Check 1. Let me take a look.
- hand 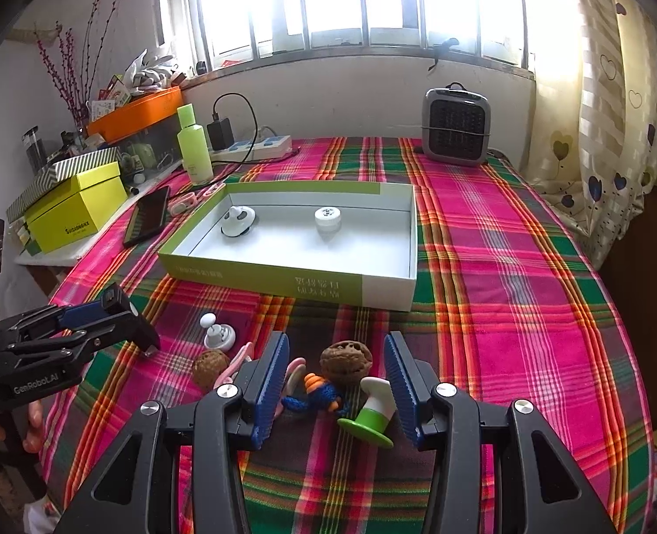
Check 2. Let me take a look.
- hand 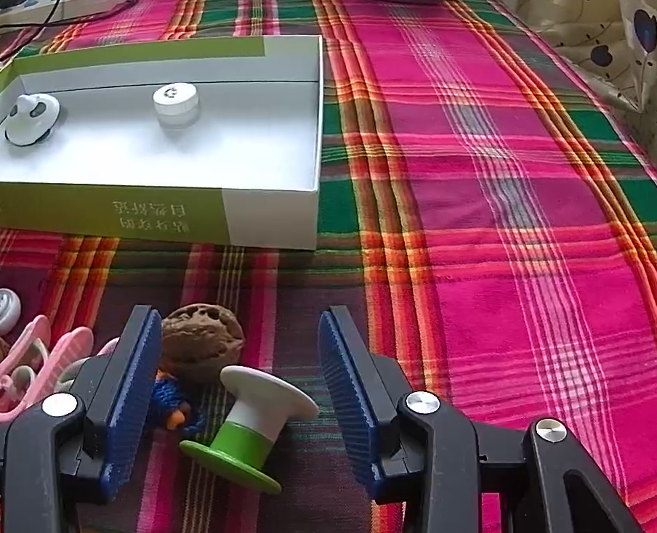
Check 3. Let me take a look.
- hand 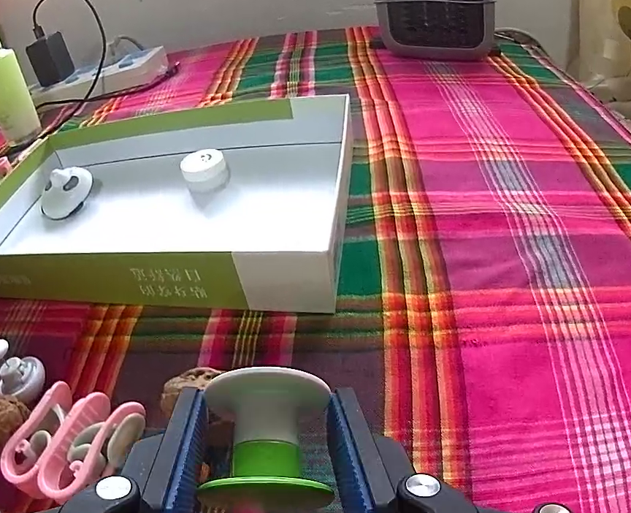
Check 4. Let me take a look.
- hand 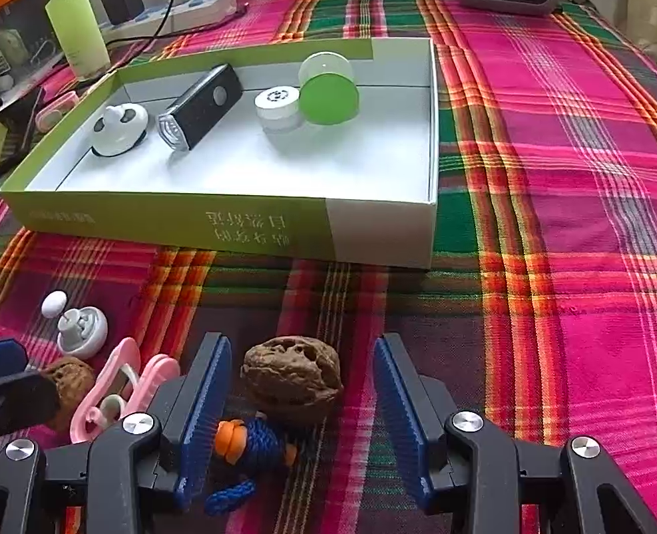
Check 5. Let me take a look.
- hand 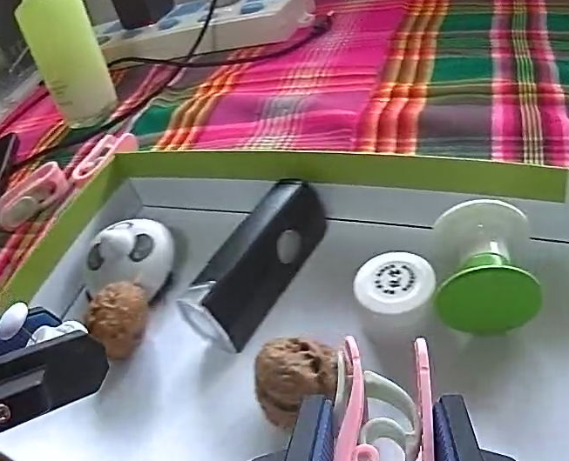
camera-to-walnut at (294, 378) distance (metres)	0.144
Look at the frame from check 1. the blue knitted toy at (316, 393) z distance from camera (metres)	0.143
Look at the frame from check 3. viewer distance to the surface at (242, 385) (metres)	0.110
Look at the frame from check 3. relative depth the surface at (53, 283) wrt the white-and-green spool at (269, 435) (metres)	0.099
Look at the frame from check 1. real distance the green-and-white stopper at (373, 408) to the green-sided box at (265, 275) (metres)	0.130
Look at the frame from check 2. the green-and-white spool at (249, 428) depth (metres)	0.126
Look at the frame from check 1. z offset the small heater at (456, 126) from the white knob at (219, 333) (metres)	0.184
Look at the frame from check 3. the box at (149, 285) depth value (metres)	0.194
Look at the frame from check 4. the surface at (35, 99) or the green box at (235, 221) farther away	surface at (35, 99)
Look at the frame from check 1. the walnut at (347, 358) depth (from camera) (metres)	0.150
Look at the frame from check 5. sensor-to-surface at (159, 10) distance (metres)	0.455
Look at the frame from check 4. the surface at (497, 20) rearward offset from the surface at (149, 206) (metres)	0.159
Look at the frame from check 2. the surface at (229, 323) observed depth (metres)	0.150
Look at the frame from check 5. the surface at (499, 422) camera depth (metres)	0.141
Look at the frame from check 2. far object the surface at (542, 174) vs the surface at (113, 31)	surface at (113, 31)
